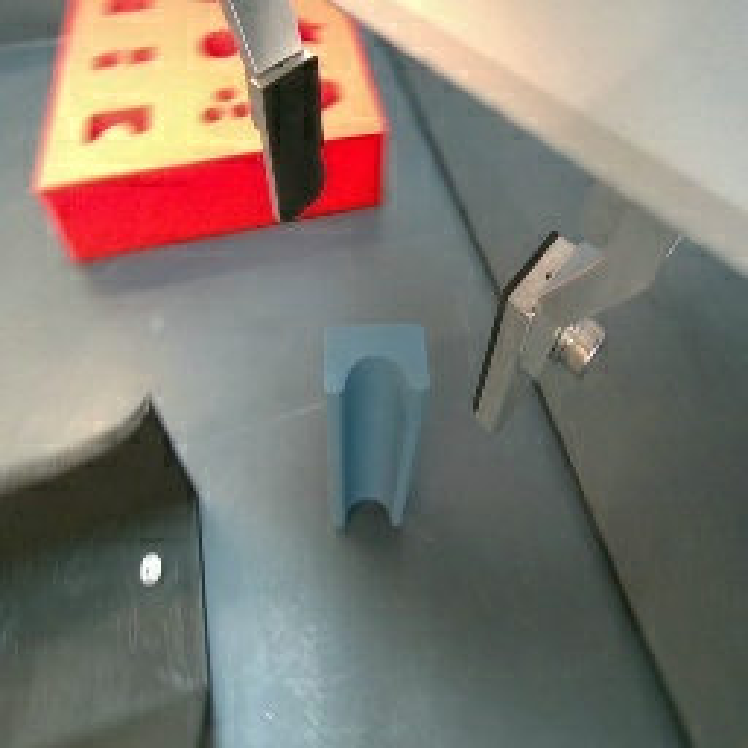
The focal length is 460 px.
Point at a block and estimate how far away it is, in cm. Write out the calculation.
Position in the image: (375, 375)
Edges: (328, 426), (419, 426)
Size in pixels = 419 - 328 = 91 px
True size ≈ 3.6 cm
Distance from the camera = focal length * true size / size in pixels = 460 * 3.6 / 91 = 18.2 cm
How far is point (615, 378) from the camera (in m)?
0.248
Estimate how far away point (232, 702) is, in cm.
20.9
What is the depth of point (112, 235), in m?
0.318
